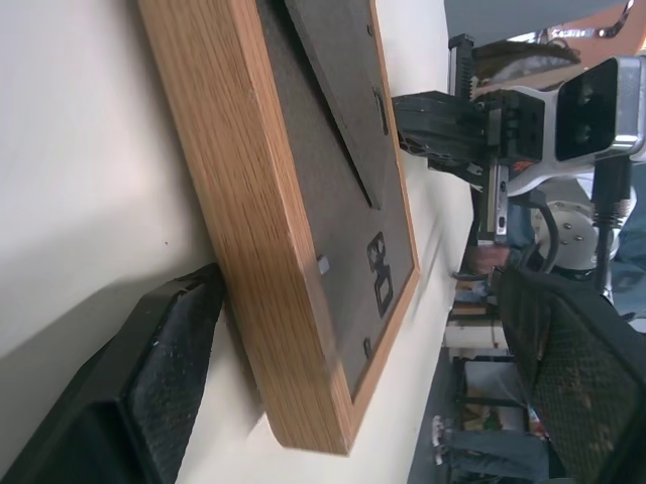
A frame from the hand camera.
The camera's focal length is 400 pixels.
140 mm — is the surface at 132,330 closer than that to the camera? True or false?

True

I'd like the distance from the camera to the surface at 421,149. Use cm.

20.9 cm

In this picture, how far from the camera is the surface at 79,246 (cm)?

7.4 cm

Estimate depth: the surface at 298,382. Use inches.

3.9 in

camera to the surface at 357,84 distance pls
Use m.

0.131 m

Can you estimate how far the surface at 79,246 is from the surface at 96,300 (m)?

0.011 m

